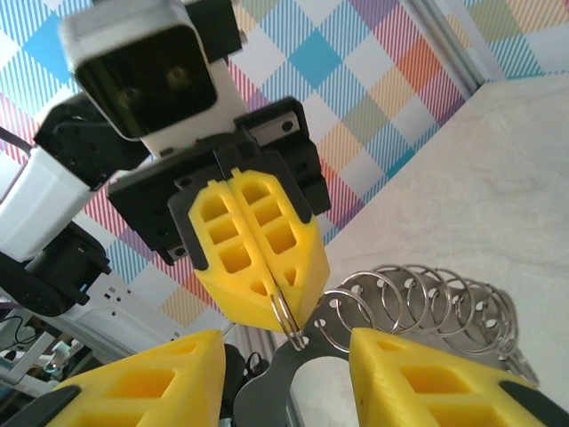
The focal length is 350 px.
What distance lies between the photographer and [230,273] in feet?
0.424

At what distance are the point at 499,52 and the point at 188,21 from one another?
2.634 feet

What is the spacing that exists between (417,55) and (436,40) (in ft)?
0.163

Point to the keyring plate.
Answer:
[267, 405]

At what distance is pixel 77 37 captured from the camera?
111 millimetres

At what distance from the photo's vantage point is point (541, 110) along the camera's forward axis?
57.4 cm

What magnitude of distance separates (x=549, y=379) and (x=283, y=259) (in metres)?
0.343

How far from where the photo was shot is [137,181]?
0.155 meters

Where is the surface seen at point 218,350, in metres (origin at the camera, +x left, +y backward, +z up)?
(0.016, -0.087, -0.034)

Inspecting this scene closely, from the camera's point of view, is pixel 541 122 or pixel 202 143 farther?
pixel 541 122

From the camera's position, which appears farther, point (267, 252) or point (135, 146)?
point (135, 146)

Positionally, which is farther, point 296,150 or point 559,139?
point 559,139

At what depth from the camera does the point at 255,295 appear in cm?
12.3

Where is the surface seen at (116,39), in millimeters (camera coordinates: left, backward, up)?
(52, -110, 56)

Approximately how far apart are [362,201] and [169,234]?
72.0 cm

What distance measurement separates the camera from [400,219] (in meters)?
0.653

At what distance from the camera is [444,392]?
0.232ft

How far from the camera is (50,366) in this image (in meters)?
1.171
